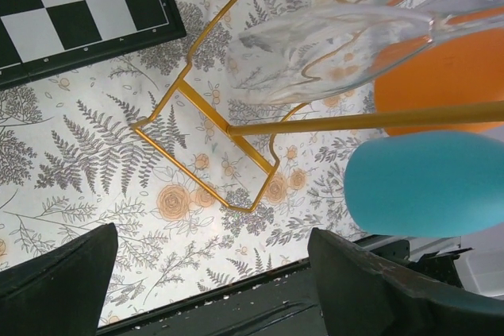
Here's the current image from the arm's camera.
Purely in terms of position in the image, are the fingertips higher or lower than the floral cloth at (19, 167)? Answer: Lower.
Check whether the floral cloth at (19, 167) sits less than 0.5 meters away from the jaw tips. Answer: Yes.
